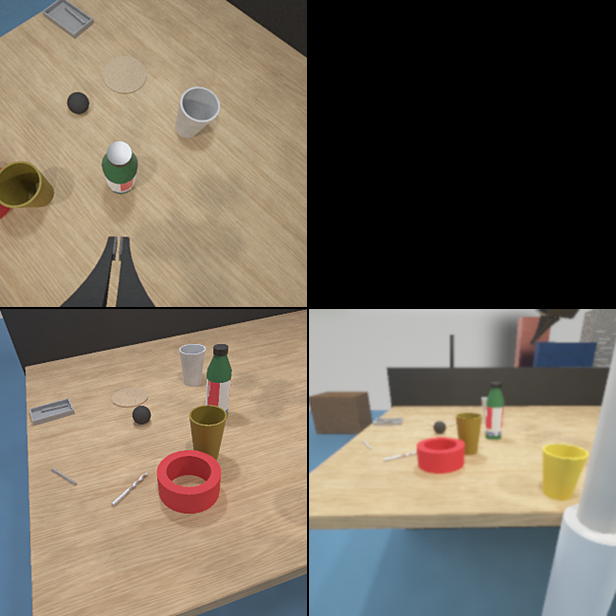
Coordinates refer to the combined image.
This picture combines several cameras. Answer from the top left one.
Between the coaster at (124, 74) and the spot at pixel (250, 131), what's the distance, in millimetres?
~292 millimetres
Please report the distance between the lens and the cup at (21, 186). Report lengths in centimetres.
~37.8 centimetres
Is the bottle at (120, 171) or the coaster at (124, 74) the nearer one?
the bottle
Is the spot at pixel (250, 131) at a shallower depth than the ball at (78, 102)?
nope
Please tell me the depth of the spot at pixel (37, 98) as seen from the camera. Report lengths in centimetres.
~46.6 centimetres
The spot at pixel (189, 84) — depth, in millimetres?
~519 millimetres
